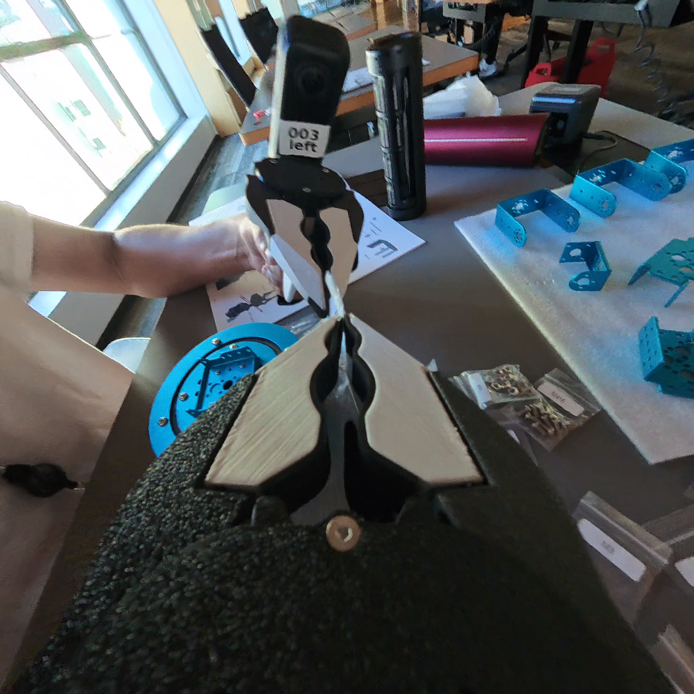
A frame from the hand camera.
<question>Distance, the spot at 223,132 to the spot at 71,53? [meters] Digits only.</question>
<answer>1.95</answer>
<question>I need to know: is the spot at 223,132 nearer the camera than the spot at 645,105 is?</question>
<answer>no</answer>
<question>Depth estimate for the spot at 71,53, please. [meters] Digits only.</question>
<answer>2.33</answer>
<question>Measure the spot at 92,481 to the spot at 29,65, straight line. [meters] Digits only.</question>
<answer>3.26</answer>
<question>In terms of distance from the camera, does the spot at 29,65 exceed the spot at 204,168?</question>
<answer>no</answer>
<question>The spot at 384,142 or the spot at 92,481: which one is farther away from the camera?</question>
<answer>spot at 384,142</answer>
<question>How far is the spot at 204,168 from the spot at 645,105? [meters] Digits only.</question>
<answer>4.01</answer>
